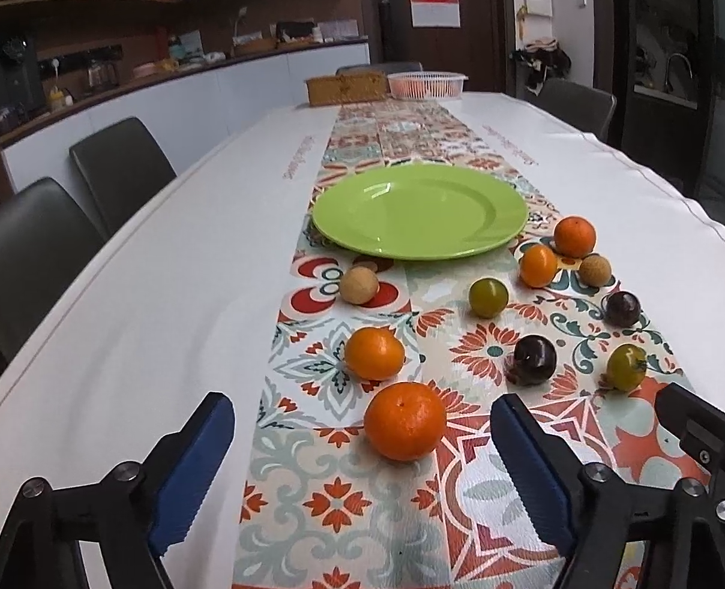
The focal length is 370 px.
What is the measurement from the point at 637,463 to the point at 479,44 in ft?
8.929

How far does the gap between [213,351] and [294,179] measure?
342 mm

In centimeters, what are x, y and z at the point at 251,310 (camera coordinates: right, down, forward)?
(-8.8, 1.3, 28.4)

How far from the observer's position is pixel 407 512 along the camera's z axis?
152 millimetres

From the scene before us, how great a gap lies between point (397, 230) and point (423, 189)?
0.339 ft

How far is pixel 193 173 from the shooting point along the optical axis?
2.120ft

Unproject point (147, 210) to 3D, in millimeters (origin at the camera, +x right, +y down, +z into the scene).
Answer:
(-344, -135, 508)

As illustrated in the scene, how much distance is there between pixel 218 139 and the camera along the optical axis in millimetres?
1818

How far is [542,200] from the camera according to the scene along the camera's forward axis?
40.2 centimetres

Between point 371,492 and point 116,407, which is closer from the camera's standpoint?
point 371,492

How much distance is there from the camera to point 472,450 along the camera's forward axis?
0.175m

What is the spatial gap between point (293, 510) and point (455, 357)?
13.4 cm

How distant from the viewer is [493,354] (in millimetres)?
226

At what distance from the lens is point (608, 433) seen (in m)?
0.165

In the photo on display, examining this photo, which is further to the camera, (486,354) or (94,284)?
(94,284)

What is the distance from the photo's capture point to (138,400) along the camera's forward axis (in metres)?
0.217

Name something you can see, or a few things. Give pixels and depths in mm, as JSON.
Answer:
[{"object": "table", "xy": [138, 310], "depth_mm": 300}, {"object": "empty green plate", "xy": [419, 210], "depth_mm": 383}, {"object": "woven box", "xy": [347, 89], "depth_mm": 1050}, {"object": "white basket", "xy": [427, 84], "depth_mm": 1000}]
